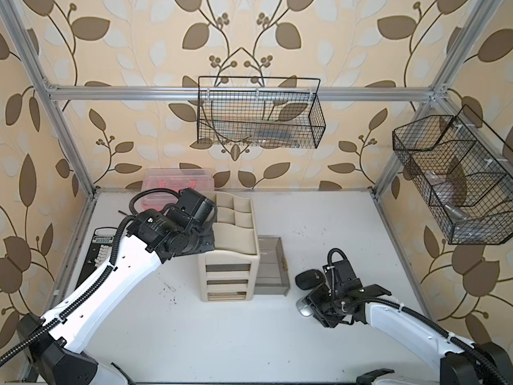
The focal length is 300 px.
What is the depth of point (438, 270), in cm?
94.4
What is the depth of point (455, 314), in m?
0.874
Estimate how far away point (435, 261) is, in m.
0.957
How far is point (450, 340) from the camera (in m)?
0.463
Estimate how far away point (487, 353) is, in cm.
42.8
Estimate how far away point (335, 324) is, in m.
0.781
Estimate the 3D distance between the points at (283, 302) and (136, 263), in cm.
60.1
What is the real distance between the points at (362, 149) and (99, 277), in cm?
104.4
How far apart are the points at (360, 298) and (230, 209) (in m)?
0.378
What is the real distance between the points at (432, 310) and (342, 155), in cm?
59.6
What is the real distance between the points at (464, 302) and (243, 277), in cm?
62.5
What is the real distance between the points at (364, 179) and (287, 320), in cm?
69.8
